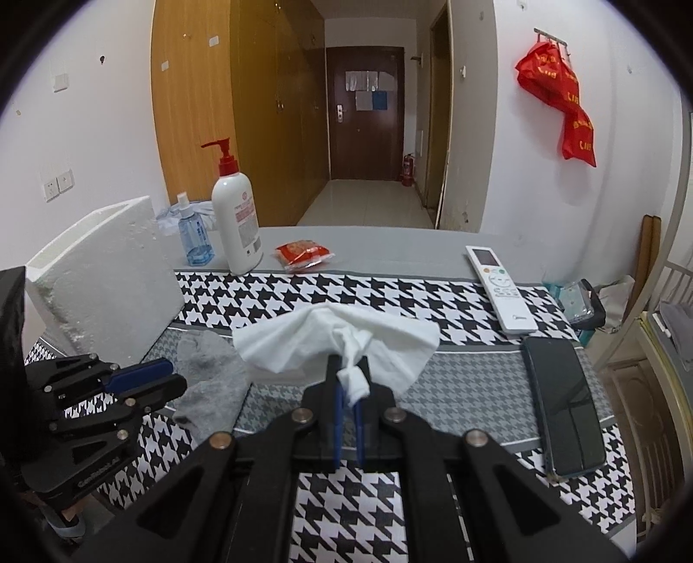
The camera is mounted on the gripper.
Q1. Estimate the camera's range to point (x=278, y=84). Answer in a sentence.
A1. The camera depth at point (x=278, y=84) is 1.465 m.

Q2. I'd like to know which is nearer the camera: the remote at (x=498, y=288) or the phone at (x=563, y=399). Answer in a sentence.
A2. Of the phone at (x=563, y=399) and the remote at (x=498, y=288), the one nearer the lens is the phone.

Q3. What is the distance between the camera and the white cloth at (x=338, y=338)? Answer in a sentence.
A3. From the viewpoint of this photo, the white cloth at (x=338, y=338) is 0.122 m away.

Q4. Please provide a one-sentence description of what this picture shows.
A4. A black robotic gripper holds a white cloth above a patterned table bearing bottles, a small red packet, a remote control and a dark phone-like object, with a hallway and a closed door in the background.

Q5. How far does the spot at (x=208, y=381) lie from the point of view of this shot? Answer in a sentence.
A5. Measured from the camera, the spot at (x=208, y=381) is 0.219 m away.

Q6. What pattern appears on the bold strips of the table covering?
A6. Black and white houndstooth

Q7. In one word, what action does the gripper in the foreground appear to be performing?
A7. Grasping

